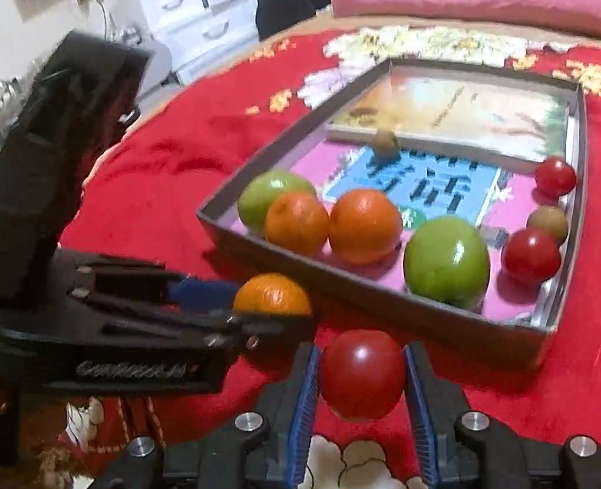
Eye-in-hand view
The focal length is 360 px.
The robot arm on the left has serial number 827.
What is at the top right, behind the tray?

It's a stretch of something pink, just beyond the floral cloth.

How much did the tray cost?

I can't tell the tray's price from the photo.

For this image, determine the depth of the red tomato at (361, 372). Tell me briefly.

The red tomato at (361, 372) is at a depth of 10.3 cm.

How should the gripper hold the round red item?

Grip it gently and evenly from both sides so it isn't squashed or dropped.

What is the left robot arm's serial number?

Its serial number is 827.

